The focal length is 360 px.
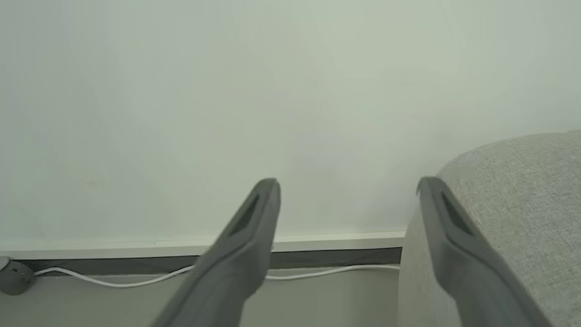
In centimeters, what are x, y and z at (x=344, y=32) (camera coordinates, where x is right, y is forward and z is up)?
(6.1, 39.2, 14.6)

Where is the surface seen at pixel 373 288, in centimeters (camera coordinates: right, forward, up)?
(12.6, 52.9, -18.9)

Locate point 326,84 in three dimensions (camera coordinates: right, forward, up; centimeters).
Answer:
(4.4, 42.8, 9.6)

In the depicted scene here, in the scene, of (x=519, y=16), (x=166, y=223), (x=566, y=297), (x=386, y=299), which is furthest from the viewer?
(x=166, y=223)

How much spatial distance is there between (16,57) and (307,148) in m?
0.363

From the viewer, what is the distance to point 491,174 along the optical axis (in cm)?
24.4

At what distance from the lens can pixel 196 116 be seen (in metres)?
0.473

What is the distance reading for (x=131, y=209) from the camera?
1.882 ft

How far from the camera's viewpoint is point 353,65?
411mm

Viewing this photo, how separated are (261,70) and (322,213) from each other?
0.233 meters

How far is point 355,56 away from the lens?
0.405m

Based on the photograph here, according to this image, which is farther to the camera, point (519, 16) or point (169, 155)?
point (169, 155)

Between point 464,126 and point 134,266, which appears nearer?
point 464,126

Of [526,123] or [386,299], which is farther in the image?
[386,299]

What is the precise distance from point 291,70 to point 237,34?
7.2 centimetres

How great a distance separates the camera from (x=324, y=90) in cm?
43.3

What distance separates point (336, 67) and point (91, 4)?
27.7 centimetres

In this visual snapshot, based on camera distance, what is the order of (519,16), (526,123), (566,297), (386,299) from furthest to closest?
1. (386,299)
2. (526,123)
3. (519,16)
4. (566,297)

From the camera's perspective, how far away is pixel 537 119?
16.30 inches

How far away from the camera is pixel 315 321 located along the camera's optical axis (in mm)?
504

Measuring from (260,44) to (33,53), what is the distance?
10.67 inches

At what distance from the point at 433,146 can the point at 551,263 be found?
0.302 metres

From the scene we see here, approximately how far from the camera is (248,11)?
39.3 centimetres
